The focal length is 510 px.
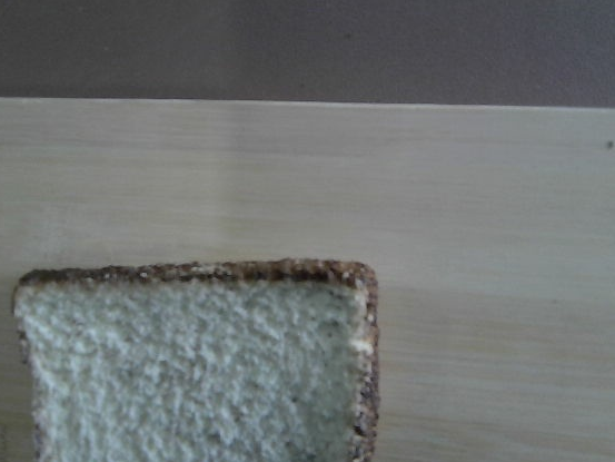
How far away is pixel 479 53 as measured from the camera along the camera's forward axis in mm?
162

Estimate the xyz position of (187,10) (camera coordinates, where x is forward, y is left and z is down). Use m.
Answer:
(0.171, 0.040, -0.074)

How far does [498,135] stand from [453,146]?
1.3cm

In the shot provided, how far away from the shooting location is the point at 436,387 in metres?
0.154

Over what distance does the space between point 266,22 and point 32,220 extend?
0.330ft

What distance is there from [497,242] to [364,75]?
6.7 centimetres

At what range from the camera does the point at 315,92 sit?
16.8 centimetres

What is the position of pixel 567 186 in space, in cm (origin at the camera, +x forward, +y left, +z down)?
(14.9, -7.4, -1.3)

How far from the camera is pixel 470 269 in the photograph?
0.151m

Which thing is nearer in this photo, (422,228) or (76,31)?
(422,228)

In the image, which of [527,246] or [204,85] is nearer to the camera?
[527,246]

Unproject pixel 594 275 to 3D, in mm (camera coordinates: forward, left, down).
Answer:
(148, -81, 13)

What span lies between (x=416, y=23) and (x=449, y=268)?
7.8 cm

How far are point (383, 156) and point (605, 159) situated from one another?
62 mm

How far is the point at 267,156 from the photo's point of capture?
15.8 centimetres

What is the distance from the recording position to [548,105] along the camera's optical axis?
0.160 meters

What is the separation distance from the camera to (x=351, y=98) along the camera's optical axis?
0.167m

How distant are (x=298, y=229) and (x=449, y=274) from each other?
0.152 ft

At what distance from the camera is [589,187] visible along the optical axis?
5.82 inches

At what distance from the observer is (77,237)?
0.164 metres
